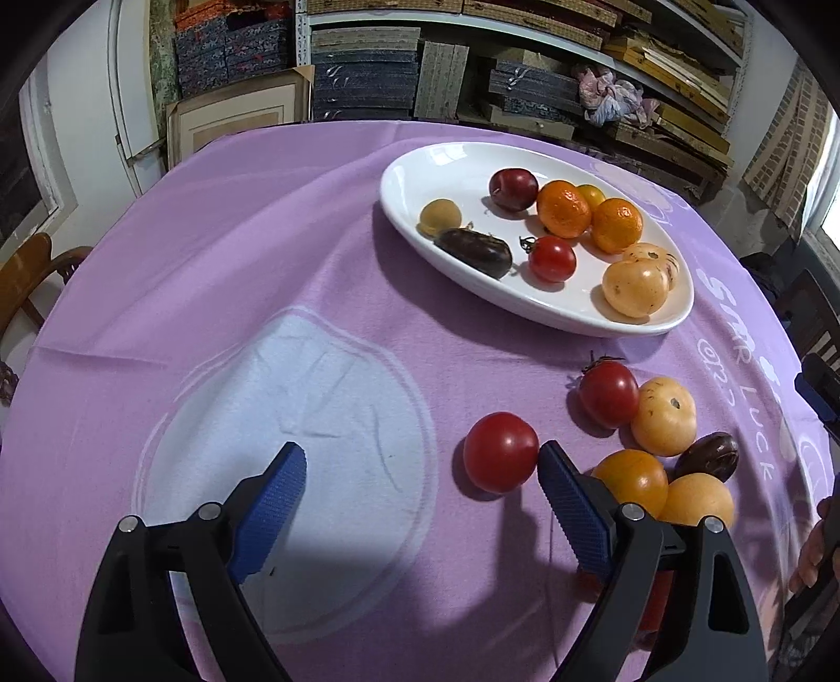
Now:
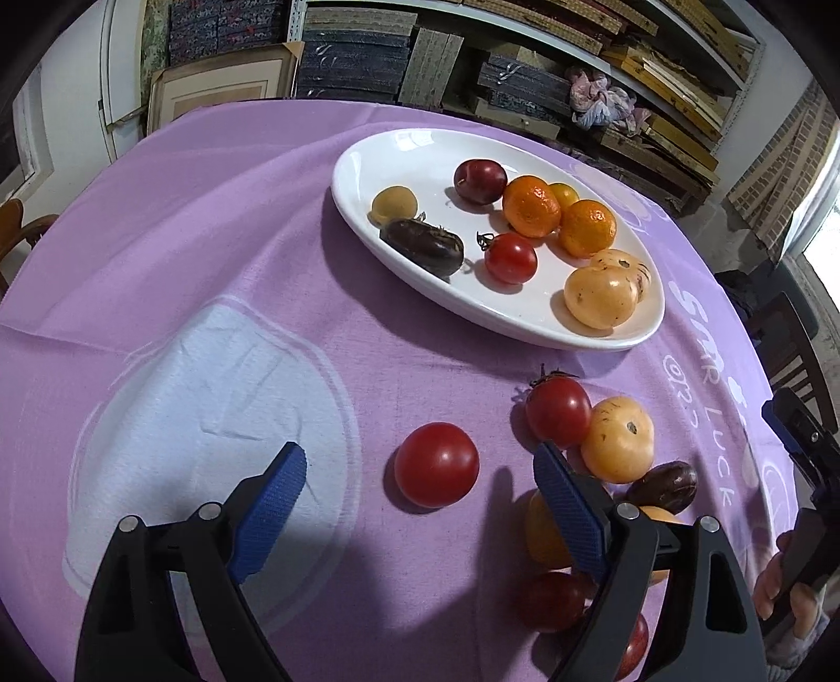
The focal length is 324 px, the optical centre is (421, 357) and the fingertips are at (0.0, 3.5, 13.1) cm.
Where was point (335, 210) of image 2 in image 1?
[387, 224]
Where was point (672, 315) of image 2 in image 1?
[702, 301]
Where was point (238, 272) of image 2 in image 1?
[302, 285]
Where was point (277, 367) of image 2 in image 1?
[350, 370]
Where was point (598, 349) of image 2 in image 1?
[638, 334]
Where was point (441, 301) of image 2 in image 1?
[495, 300]
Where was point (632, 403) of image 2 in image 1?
[673, 382]
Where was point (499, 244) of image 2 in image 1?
[540, 246]
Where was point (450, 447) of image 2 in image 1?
[511, 434]
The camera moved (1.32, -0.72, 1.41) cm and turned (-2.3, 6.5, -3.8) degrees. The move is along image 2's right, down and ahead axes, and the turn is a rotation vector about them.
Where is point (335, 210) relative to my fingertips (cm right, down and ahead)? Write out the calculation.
In image 1: (387, 224)
Lens distortion: too large to triangulate
Depth ≈ 19.2 cm
Right of the camera ≈ -5.7 cm
Down from the camera ≈ -9.7 cm
From the fingertips = (right, down, depth) - fingertips = (-5.7, -9.7, 19.2) - (0.0, 3.5, 13.1) = (-5.7, -13.2, 6.1) cm
Between the fingers? no
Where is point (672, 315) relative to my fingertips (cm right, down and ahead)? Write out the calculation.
In image 1: (702, 301)
Lens distortion: too large to triangulate
Depth ≈ 22.4 cm
Right of the camera ≈ 22.5 cm
Down from the camera ≈ -3.8 cm
From the fingertips = (right, down, depth) - fingertips = (22.5, -3.8, 22.4) - (0.0, 3.5, 13.1) = (22.5, -7.3, 9.3) cm
Between the fingers? no
